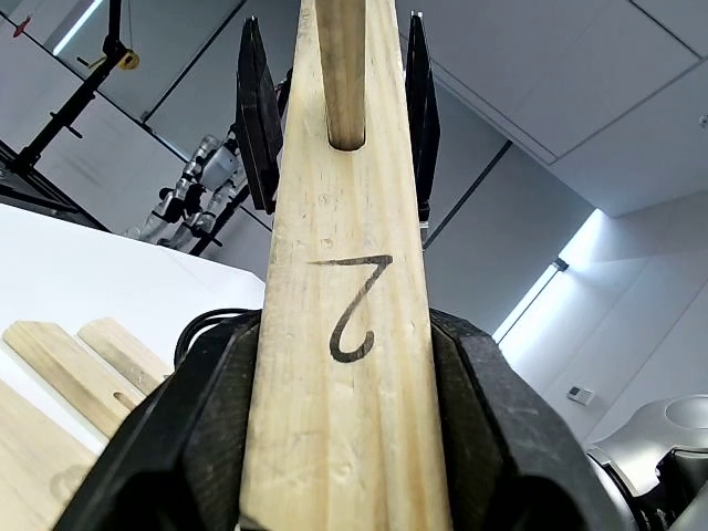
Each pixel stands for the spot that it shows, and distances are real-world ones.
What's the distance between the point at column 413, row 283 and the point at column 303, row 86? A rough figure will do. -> The distance is about 8cm.
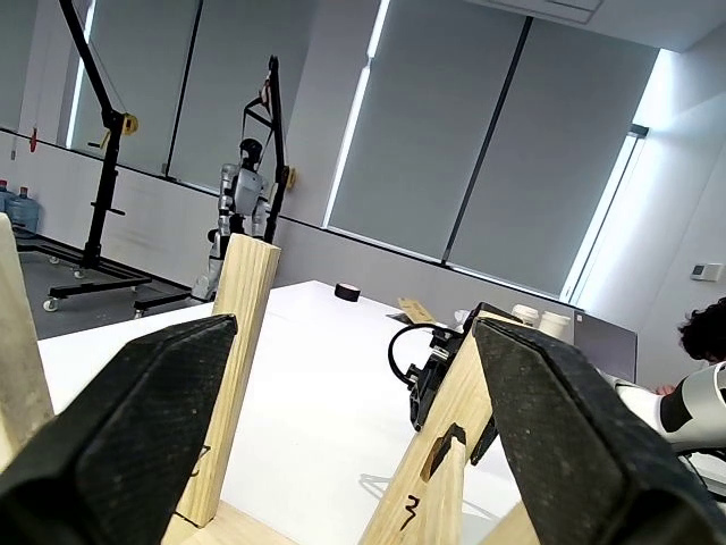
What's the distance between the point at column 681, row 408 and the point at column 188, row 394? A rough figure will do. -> The distance is about 45cm.
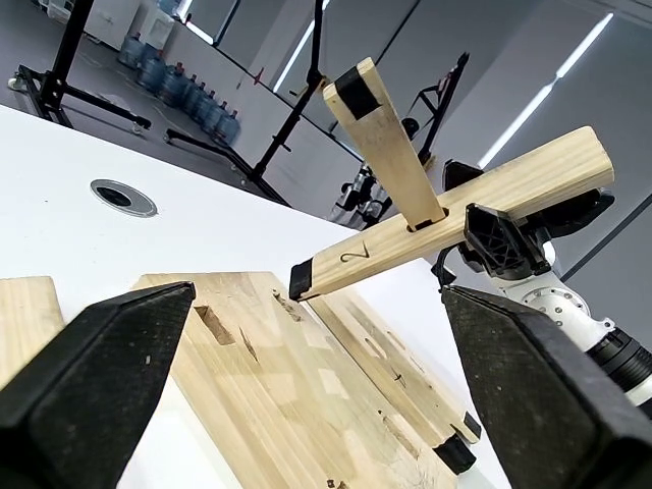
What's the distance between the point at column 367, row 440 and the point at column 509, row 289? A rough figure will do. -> The distance is about 19cm.
